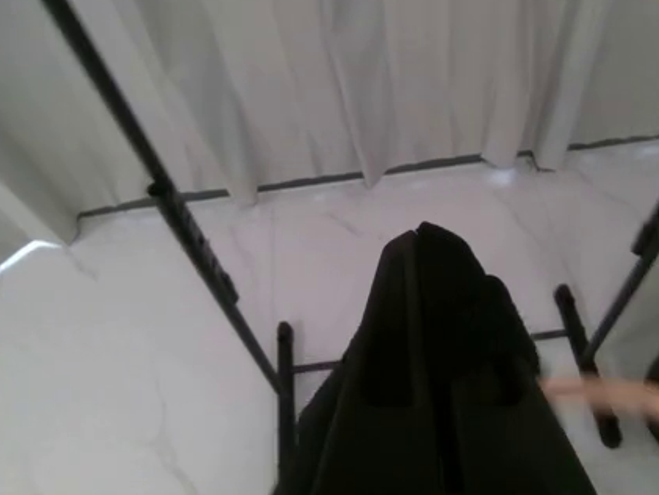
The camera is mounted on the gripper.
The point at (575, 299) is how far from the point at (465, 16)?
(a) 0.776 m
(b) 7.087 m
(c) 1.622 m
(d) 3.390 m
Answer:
(a) 0.776 m
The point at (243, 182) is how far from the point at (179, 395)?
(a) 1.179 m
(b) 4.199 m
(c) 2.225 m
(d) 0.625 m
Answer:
(d) 0.625 m
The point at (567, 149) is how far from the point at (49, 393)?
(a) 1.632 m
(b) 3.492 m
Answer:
(a) 1.632 m
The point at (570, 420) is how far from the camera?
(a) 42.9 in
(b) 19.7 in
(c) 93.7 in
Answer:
(a) 42.9 in
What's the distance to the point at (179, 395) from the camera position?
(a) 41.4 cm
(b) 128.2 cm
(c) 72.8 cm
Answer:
(b) 128.2 cm
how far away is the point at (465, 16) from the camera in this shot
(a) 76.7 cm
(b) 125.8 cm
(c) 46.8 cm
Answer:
(b) 125.8 cm
